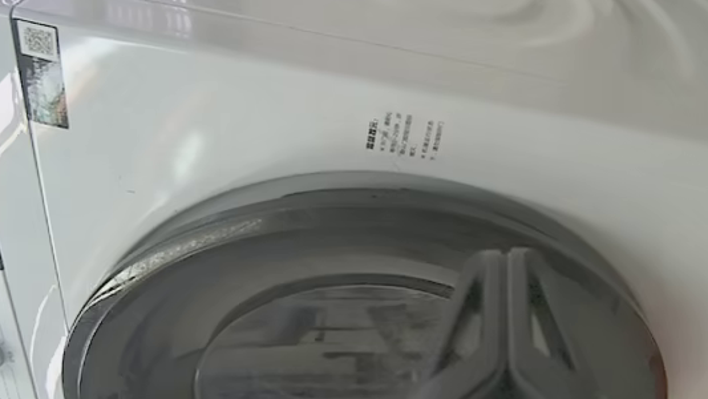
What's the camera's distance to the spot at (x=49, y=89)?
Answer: ~44 centimetres
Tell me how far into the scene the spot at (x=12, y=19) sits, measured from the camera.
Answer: ~42 centimetres
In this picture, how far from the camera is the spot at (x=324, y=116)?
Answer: ~42 centimetres
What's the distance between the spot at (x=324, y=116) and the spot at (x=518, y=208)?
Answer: ~14 centimetres
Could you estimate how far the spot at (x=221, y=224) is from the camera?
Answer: ~44 centimetres
